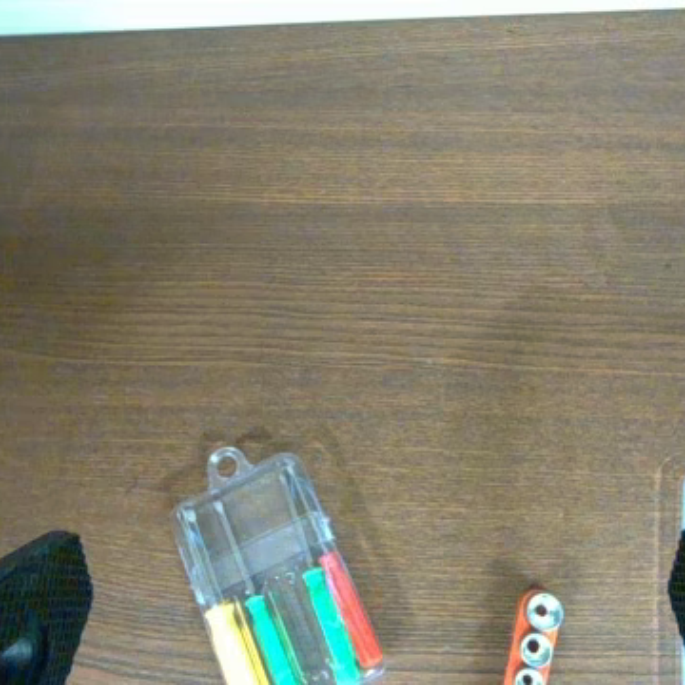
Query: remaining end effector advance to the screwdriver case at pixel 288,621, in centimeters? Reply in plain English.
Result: The approach depth from the fingertips to the screwdriver case at pixel 288,621 is about 13.8 cm.
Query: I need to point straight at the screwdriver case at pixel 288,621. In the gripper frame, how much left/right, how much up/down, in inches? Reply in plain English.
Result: The in-plane displacement from the gripper axis to the screwdriver case at pixel 288,621 amounts to 1.8 in left and 7.0 in down.
